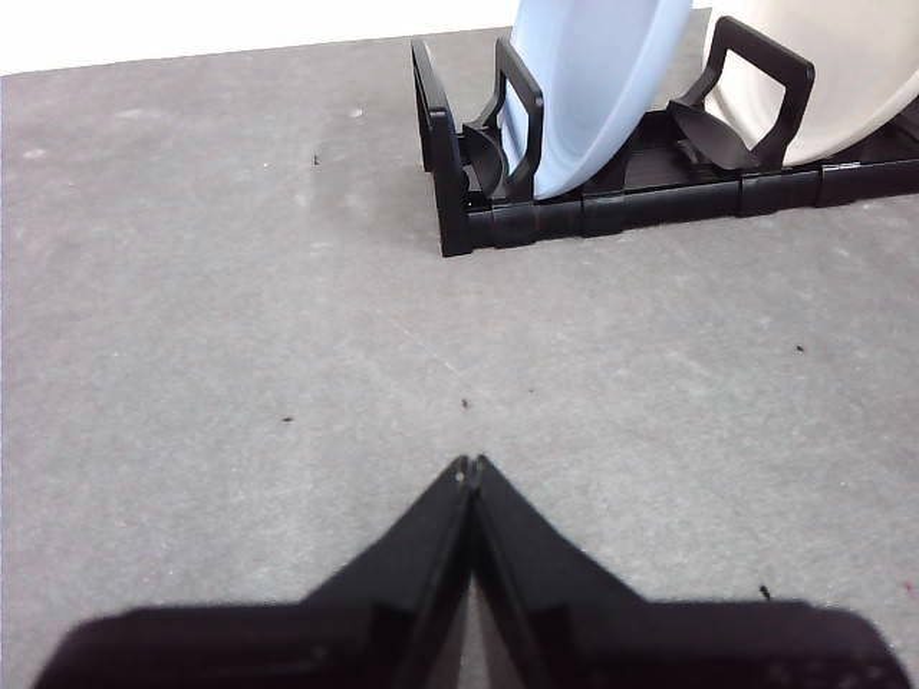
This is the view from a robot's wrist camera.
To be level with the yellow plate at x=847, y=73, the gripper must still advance 27 cm.
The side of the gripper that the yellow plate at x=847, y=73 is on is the right.
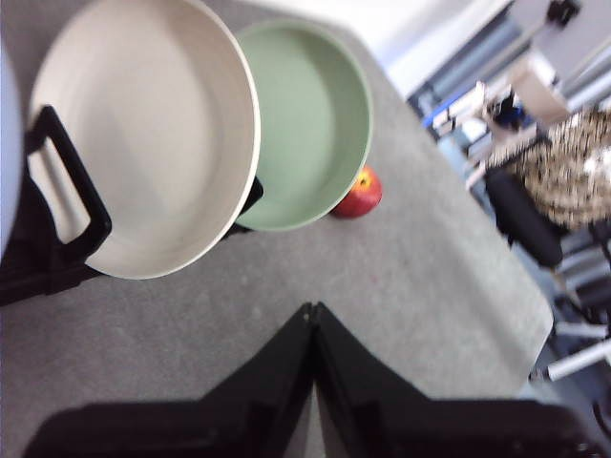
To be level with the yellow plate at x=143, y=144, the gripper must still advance 22 cm.
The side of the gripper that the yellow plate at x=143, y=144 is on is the left.
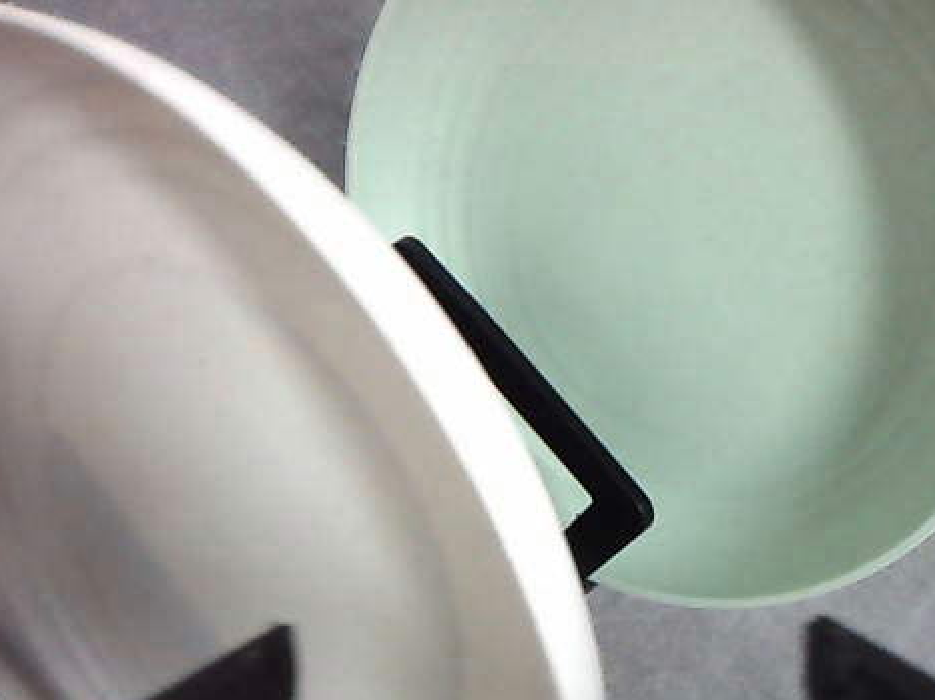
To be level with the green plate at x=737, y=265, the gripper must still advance 13 cm.
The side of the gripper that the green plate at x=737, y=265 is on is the right.
